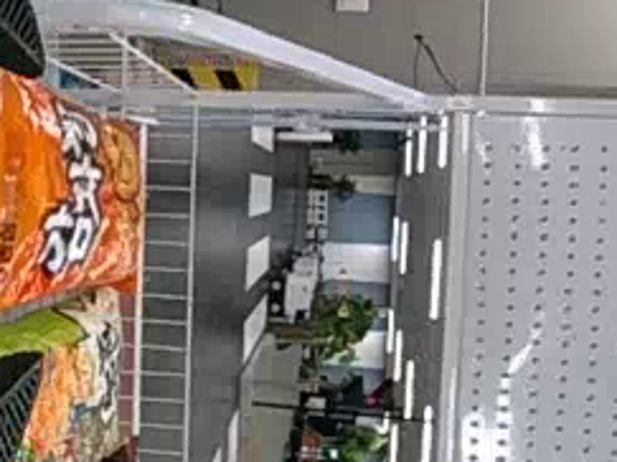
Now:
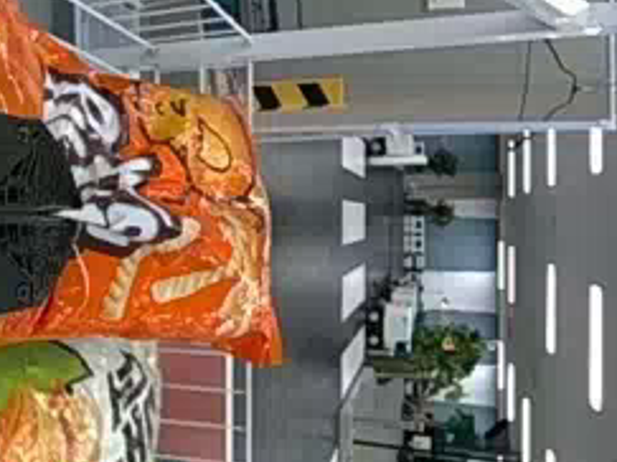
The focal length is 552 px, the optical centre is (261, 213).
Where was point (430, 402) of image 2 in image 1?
[325, 365]
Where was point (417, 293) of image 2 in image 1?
[318, 263]
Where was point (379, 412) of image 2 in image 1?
[277, 375]
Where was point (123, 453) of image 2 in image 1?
[105, 390]
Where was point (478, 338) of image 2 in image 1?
[371, 306]
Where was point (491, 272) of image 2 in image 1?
[386, 245]
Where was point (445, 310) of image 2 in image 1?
[343, 280]
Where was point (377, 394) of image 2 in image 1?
[276, 359]
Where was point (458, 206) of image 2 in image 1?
[359, 182]
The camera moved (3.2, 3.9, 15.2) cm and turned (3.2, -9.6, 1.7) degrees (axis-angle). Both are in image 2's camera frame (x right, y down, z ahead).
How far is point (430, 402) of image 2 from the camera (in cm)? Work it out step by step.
Same point in image 1: (325, 365)
Lens distortion: small
Corrected for the turn = (325, 365) rotated by (-3.2, 9.6, -1.7) degrees = (429, 401)
Shift in x = 429 - 430 = -1 px, too small to triangulate
Depth by eye: about 706.0 cm
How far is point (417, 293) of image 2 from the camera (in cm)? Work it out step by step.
Same point in image 1: (318, 263)
Lens distortion: small
Corrected for the turn = (318, 263) rotated by (-3.2, 9.6, -1.7) degrees = (417, 293)
Shift in x = 417 - 417 = 0 px, too small to triangulate
Depth by eye: about 794.5 cm
